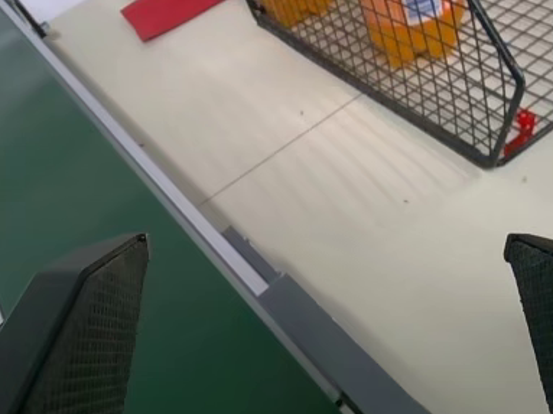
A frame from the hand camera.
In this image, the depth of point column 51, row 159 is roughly 28 centimetres.
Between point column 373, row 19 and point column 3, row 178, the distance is 22 centimetres.
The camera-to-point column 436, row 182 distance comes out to 29 centimetres.
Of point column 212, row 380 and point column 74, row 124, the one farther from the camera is point column 74, row 124.
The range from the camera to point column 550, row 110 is 29 centimetres.
